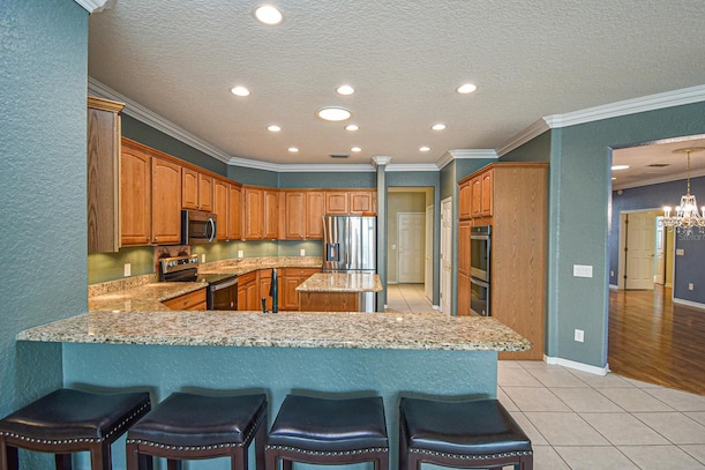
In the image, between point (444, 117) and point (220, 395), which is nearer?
point (220, 395)

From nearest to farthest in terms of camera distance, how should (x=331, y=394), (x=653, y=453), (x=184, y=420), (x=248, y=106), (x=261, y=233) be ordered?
(x=184, y=420)
(x=331, y=394)
(x=653, y=453)
(x=248, y=106)
(x=261, y=233)

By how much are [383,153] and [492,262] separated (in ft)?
7.94

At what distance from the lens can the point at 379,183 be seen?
5.82 meters

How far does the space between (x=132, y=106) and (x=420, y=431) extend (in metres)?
3.76

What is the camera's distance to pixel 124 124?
324 cm

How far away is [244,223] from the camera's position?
5.43 m

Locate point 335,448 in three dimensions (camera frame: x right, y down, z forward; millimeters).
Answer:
(-63, 776, 1188)

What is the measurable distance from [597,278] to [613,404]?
1.20m

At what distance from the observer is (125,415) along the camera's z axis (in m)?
1.34

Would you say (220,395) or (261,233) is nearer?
(220,395)

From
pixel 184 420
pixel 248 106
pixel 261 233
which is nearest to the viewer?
pixel 184 420

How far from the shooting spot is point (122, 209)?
2799 mm

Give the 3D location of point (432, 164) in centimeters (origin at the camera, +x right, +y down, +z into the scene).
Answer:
(147, -130, 606)

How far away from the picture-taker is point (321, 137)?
176 inches

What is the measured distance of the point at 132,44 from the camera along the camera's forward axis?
7.28 ft

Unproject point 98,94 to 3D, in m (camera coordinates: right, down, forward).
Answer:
(-2.22, -1.23, 2.86)

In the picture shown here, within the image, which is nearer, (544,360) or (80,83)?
(80,83)

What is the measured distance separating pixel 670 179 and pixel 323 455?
896cm

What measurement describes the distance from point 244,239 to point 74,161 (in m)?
3.85

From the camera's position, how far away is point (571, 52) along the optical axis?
7.53 feet

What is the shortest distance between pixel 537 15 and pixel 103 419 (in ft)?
9.54

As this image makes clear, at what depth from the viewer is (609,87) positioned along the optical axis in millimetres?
2851
